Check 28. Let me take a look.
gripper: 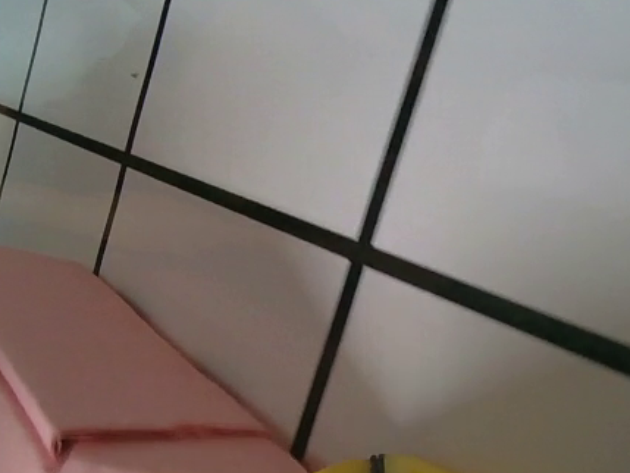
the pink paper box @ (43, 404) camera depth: 9.6 cm
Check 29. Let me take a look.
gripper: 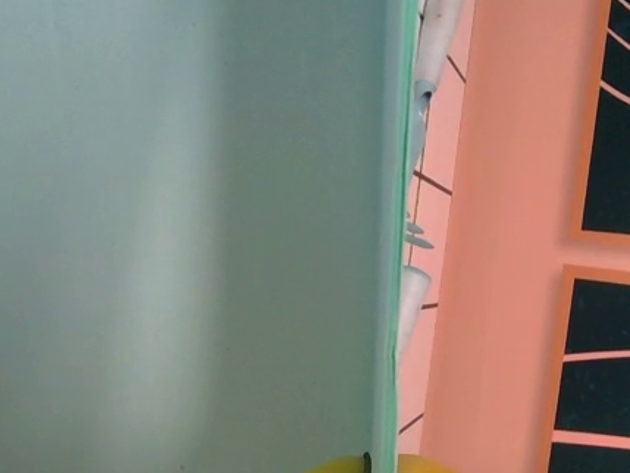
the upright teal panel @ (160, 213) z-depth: 13.6 cm
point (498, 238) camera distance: 52.7 cm
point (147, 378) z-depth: 14.5 cm
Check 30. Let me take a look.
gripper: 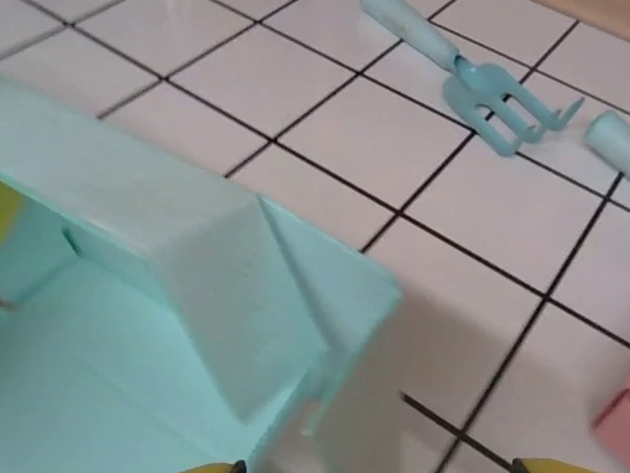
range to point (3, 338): 28.7 cm
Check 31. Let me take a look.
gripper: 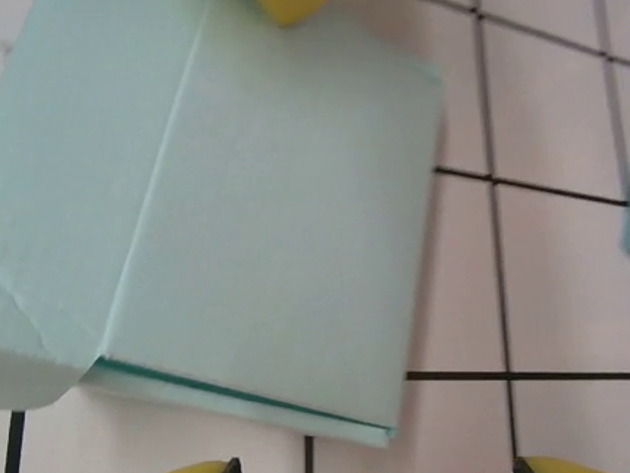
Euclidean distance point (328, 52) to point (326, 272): 8.3 cm
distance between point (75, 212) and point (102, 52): 4.8 cm
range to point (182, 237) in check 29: 13.3 cm
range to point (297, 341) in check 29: 11.3 cm
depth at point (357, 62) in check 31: 23.1 cm
